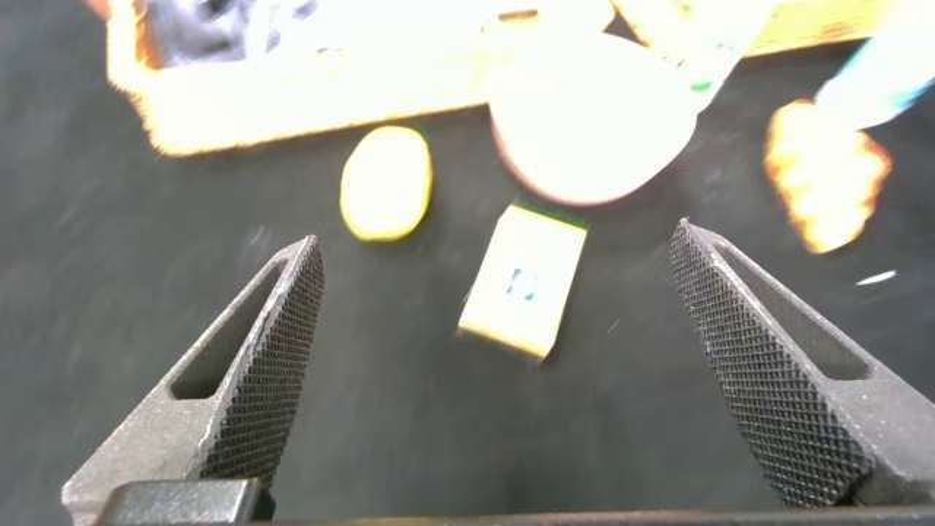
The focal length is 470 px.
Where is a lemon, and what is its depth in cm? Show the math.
Location: (386, 181)
Opposite edges: (385, 126), (385, 240)
Span in pixels = 240 − 126 = 114 px
Actual span ≈ 8.4 cm
Distance from the camera = focal length × actual span / span in pixels = 470 × 8.4 / 114 = 34.6 cm
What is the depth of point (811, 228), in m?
0.381
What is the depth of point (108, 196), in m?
0.353
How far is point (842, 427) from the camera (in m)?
0.068
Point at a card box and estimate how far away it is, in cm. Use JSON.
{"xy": [522, 281], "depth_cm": 31.7}
